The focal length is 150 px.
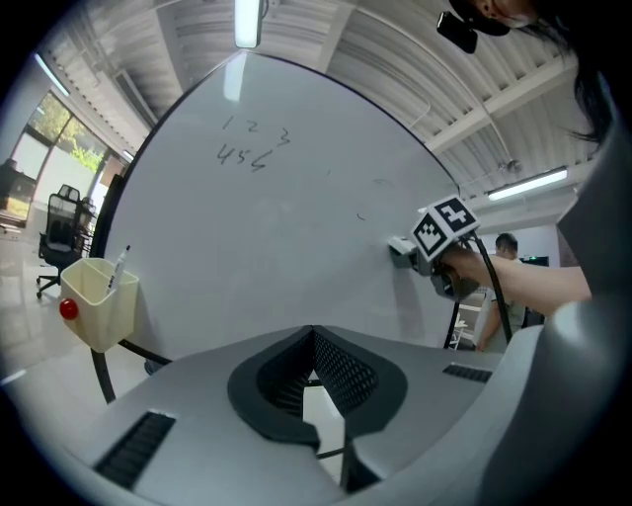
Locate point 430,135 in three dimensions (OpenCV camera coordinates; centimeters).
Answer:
(153.7, -156.5, 139.1)

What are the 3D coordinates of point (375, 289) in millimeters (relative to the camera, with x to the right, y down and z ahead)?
(143, 86, 332)

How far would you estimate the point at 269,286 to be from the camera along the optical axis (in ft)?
0.807

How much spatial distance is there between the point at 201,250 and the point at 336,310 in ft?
0.886

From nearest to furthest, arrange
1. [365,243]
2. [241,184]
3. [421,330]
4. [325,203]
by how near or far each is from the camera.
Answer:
[241,184] < [325,203] < [365,243] < [421,330]

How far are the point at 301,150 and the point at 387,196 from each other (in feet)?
0.824

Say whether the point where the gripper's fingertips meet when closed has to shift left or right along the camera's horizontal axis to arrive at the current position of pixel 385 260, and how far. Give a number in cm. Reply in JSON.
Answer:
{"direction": "right", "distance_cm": 16.7}

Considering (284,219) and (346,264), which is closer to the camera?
(284,219)

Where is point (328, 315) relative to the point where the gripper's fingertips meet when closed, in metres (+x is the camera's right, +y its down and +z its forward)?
(0.018, 0.073, 0.174)

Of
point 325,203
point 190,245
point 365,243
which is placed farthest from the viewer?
point 365,243

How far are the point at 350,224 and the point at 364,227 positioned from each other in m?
0.042

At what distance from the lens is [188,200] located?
0.656 ft

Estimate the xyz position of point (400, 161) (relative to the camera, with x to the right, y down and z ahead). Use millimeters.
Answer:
(283, -303, 411)

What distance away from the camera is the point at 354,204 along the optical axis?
12.73 inches

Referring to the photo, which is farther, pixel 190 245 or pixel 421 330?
pixel 421 330

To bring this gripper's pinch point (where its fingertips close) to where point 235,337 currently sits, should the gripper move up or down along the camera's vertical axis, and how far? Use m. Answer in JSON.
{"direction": "down", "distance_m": 0.092}

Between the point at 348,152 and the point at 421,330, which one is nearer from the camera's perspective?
the point at 348,152

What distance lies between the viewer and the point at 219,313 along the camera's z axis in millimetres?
212

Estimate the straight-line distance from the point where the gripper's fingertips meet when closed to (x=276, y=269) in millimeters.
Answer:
163

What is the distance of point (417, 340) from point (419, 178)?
56.7cm

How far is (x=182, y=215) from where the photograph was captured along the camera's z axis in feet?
0.643

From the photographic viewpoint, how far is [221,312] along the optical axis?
0.213 m

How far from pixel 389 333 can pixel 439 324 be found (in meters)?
0.331

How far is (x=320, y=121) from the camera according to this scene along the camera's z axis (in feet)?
1.004

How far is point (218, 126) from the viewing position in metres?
0.217

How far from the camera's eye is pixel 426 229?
0.709 ft

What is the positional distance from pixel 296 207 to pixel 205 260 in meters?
0.184
